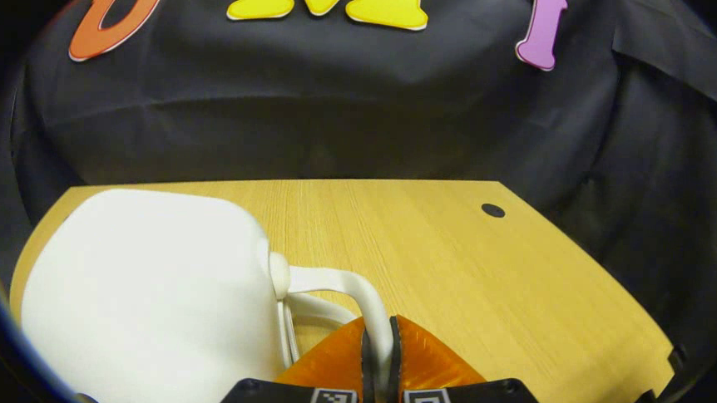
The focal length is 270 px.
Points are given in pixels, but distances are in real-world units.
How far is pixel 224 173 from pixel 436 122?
410 millimetres

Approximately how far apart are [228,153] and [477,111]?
48.5cm

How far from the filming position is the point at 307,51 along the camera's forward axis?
0.351 m

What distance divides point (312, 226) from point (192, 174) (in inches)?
10.51

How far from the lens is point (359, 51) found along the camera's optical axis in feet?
1.210

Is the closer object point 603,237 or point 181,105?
point 181,105

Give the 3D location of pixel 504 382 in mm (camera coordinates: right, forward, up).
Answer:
(45, 58, -68)

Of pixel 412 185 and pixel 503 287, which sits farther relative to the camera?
pixel 412 185

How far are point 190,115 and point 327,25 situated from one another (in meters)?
0.272

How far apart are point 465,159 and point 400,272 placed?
1.211 ft

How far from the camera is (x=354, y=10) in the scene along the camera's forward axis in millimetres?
320

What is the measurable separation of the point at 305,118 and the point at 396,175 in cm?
22.4

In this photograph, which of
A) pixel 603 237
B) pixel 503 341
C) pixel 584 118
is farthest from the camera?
pixel 603 237

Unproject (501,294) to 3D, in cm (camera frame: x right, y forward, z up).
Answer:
(17.5, 27.6, -13.1)

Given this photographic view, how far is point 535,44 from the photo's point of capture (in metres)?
0.381

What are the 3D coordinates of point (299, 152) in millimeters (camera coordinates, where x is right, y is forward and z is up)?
(-105, 457, 98)

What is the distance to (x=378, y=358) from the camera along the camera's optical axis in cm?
9.7

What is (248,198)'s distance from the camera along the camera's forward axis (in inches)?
15.22

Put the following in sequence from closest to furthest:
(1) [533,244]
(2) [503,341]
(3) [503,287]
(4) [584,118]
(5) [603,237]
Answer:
1. (2) [503,341]
2. (3) [503,287]
3. (1) [533,244]
4. (4) [584,118]
5. (5) [603,237]

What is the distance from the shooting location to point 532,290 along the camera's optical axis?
0.928 feet

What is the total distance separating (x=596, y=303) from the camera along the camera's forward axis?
0.829 ft

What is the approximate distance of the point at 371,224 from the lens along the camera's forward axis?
38.0cm

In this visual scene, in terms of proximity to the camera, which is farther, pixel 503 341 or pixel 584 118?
pixel 584 118
